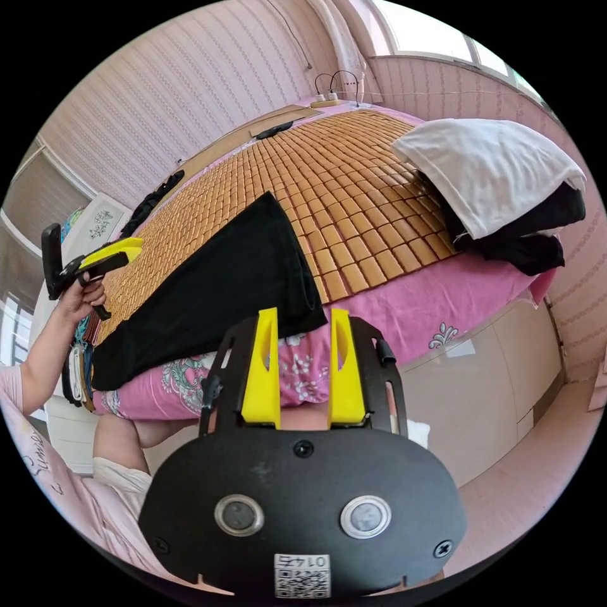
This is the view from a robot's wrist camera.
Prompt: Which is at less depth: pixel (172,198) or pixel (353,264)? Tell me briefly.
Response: In the depth comparison of pixel (172,198) and pixel (353,264), the closer one is pixel (353,264).

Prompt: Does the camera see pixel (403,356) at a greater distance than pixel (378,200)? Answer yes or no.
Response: no

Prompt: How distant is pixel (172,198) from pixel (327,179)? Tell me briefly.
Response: Pixel (172,198) lies at a distance from pixel (327,179) of about 82.3 centimetres.

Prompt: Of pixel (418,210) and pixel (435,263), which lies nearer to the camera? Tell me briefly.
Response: Between pixel (418,210) and pixel (435,263), the lens is nearest to pixel (435,263).

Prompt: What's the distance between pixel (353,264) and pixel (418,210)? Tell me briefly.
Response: Pixel (418,210) lies at a distance from pixel (353,264) of about 13.5 centimetres.

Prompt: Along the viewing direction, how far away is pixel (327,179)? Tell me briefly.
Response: The range from the camera to pixel (327,179) is 27.4 centimetres.

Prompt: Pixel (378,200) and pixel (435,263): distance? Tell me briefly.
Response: The real-world distance between pixel (378,200) and pixel (435,263) is approximately 12.9 centimetres.

